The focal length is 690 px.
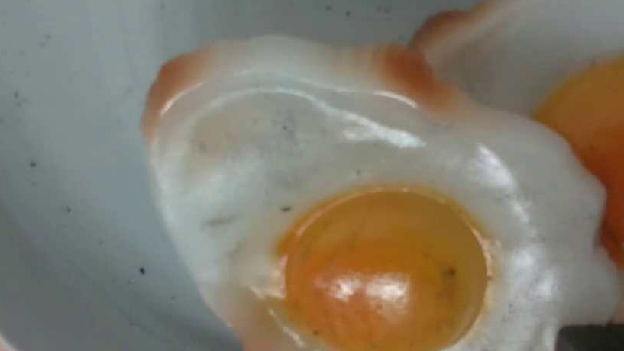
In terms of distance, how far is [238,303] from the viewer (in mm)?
120

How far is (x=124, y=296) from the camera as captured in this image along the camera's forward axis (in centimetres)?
14.5

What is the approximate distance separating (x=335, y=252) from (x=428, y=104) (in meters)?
0.028

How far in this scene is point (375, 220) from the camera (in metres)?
0.112

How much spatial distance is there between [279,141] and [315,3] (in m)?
0.029

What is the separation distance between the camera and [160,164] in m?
0.113

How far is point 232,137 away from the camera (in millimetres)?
111

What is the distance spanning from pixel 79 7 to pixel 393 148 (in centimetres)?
6.6

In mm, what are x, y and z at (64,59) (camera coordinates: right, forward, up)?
(-47, 136, 22)

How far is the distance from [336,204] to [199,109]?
27mm

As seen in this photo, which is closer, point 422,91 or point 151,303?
point 422,91

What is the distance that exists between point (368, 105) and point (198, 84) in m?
0.027

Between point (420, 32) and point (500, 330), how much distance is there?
5.3 cm

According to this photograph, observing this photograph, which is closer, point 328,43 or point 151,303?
point 328,43

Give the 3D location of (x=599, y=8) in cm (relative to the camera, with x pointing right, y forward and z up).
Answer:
(4.8, 11.6, 2.8)

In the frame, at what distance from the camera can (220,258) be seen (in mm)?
118

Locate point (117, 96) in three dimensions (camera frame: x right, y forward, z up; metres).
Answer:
(-0.038, 0.136, 0.015)

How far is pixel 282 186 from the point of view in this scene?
0.113 m

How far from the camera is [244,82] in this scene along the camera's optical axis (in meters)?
0.109

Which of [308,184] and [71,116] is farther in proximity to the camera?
[71,116]

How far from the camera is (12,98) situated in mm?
138
